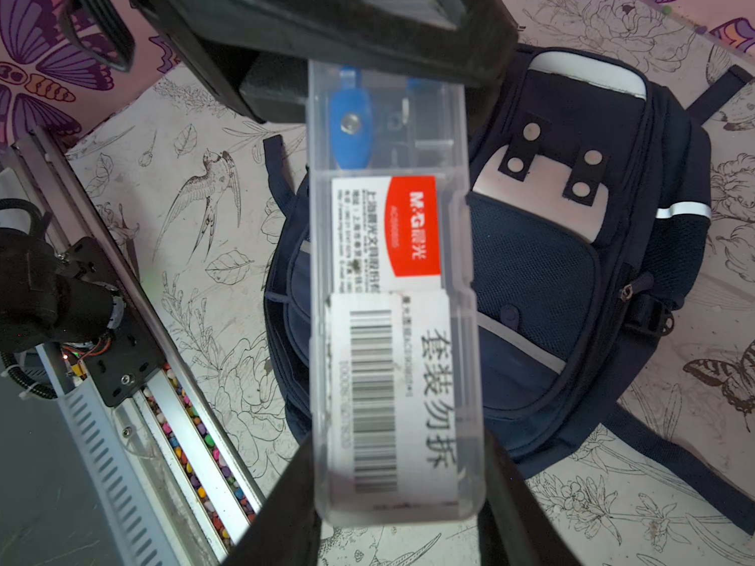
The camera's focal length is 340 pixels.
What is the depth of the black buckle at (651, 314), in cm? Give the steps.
Physical span ≈ 3.0 cm
Endpoints: (645, 335), (656, 299)
Span in the image = sqrt((656 - 645)^2 + (335 - 299)^2) = 38 px
Depth = focal length * physical span / span in the image = 340 * 3.0 / 38 = 26.8 cm
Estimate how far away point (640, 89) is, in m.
0.323
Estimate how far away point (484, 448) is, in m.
0.082
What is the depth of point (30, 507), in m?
0.351
